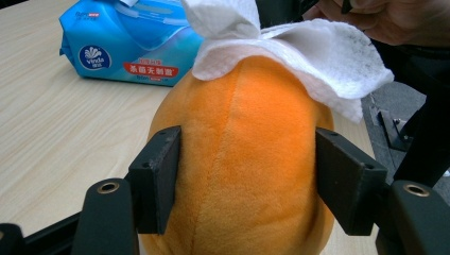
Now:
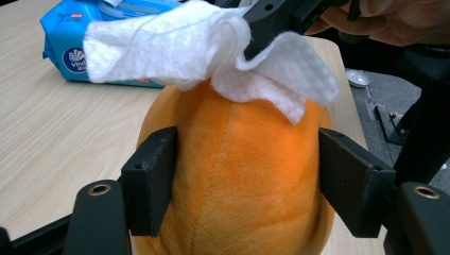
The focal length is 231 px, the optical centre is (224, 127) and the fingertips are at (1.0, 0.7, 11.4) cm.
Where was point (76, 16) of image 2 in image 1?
[93, 15]
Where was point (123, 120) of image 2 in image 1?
[135, 116]
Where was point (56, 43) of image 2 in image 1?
[73, 40]
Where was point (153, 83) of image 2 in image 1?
[164, 81]
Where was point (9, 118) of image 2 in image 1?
[26, 111]
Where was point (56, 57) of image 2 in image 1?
[73, 54]
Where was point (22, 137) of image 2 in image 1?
[39, 130]
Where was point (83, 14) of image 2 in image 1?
[100, 13]
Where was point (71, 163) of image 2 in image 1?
[86, 155]
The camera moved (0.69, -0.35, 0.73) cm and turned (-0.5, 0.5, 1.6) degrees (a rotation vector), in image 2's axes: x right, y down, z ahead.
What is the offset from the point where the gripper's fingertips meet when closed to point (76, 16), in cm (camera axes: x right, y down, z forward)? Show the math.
In image 1: (93, 15)
Lens distortion: small
With the camera's turn undone = (93, 15) rotated by (0.5, -0.5, -1.6) degrees = (87, 16)
Shift in x = 87 - 76 = 11 px
Pixels from centre = 87 - 224 = -137 px
Depth = (focal length × move right - pixels from centre × move ahead) / shift = (231 × 0.69 - (-137) × 0.73) / 11 = (159.39 - (-100.01)) / 11 = 259.4 / 11 = 23.6 cm
Right of the camera ≈ -15.3 cm
Down from the camera ≈ -11.4 cm
Offset = (right, down, depth) - fingertips = (-15.3, -11.4, 23.6) - (1.0, 0.7, 11.4) = (-16.3, -12.1, 12.2) cm
Between the fingers? no
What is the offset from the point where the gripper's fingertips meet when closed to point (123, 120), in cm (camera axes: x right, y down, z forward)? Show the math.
In image 1: (135, 116)
Lens distortion: small
With the camera's turn undone = (135, 116) rotated by (0.5, -0.5, -1.6) degrees = (132, 116)
Shift in x = 132 - 123 = 9 px, too small to triangulate
Depth by eye ≈ 23.0 cm
Right of the camera = (x - centre x) × depth / focal length = (123 - 224) × 23.0 / 231 = -10.1 cm
Down from the camera = (y - centre y) × depth / focal length = (120 - 127) × 23.0 / 231 = -0.7 cm
Offset = (right, down, depth) - fingertips = (-10.1, -0.7, 23.0) - (1.0, 0.7, 11.4) = (-11.1, -1.4, 11.6) cm
Between the fingers? no
